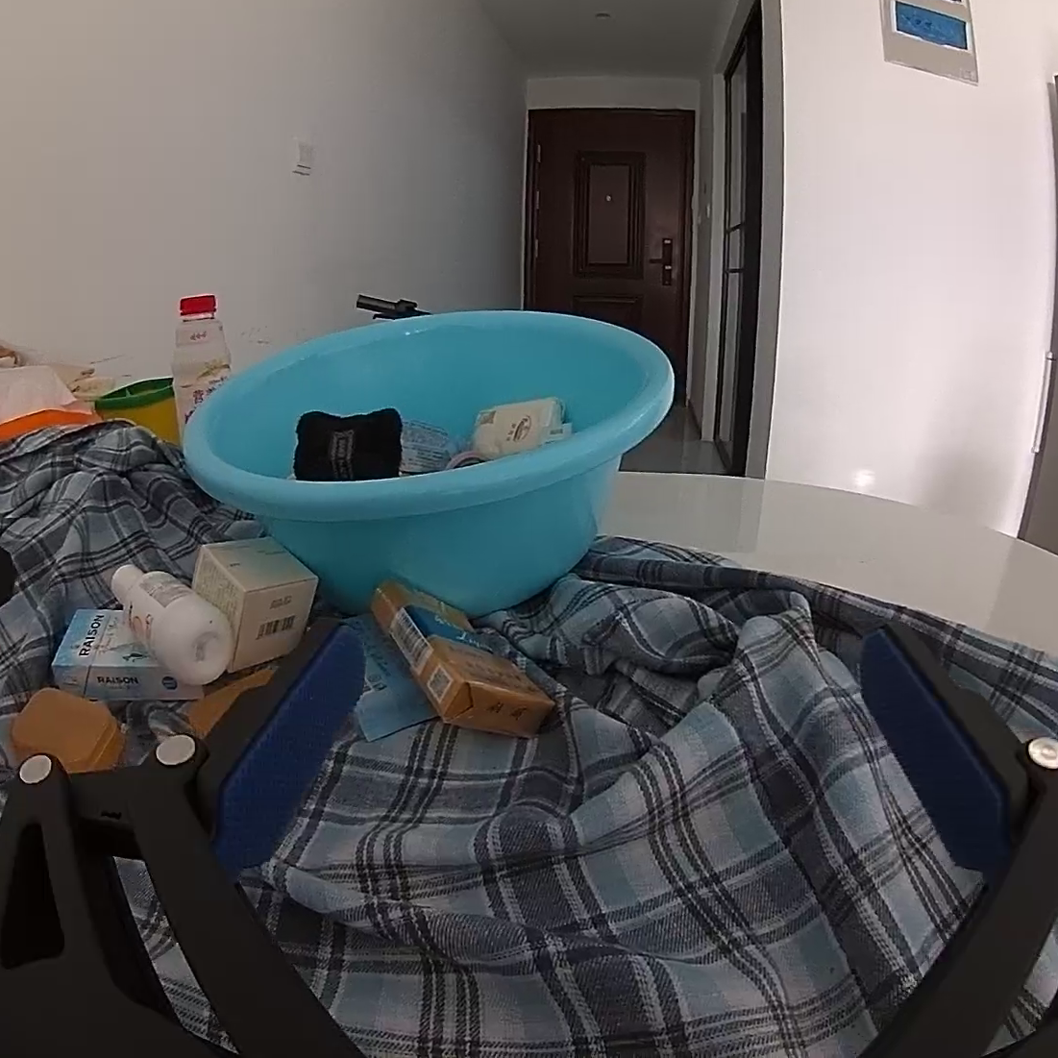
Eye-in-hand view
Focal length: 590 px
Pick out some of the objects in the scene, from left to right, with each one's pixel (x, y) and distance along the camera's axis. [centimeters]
1. yellow green container: [150, 405]; 52.7 cm
2. white plastic bottle: [183, 631]; 19.5 cm
3. white plastic bottle: [201, 356]; 46.5 cm
4. tan soap bar: [203, 715]; 19.4 cm
5. blue packet: [391, 701]; 22.7 cm
6. blue packet: [425, 449]; 42.6 cm
7. orange medicine box: [468, 685]; 20.6 cm
8. light blue plastic basin: [482, 539]; 27.2 cm

